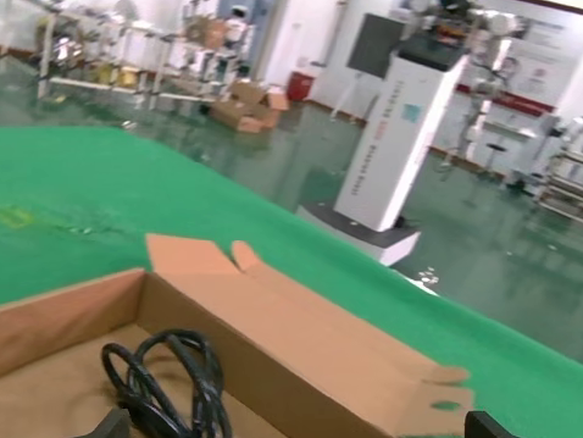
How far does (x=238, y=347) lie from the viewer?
0.37 metres

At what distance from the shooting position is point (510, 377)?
1.783 feet

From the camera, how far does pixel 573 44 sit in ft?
18.95

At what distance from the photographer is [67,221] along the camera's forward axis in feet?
1.76

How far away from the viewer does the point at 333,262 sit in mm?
682

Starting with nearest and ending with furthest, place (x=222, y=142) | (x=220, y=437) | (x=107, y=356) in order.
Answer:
(x=220, y=437) < (x=107, y=356) < (x=222, y=142)

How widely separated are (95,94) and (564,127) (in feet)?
17.16

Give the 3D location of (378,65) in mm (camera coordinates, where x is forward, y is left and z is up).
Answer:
(6686, -1194, 2119)

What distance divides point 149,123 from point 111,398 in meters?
4.10

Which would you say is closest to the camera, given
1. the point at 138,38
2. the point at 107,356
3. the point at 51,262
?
the point at 107,356

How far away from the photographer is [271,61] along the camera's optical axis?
6.60 m

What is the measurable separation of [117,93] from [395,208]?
11.357ft

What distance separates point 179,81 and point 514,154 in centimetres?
409.2

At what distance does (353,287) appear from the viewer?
63.5 cm

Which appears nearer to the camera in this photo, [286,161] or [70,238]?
[70,238]

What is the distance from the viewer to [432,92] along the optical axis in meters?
2.27

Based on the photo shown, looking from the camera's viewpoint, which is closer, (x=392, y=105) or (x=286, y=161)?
(x=392, y=105)

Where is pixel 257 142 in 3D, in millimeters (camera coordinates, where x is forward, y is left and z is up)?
(4675, 332, 750)

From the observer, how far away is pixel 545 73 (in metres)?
5.97

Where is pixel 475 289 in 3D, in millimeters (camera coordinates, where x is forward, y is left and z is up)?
(3003, -1125, -436)

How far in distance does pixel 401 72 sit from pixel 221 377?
219.3cm

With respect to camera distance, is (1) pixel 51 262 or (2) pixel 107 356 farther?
(1) pixel 51 262

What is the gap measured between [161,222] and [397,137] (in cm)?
192.1
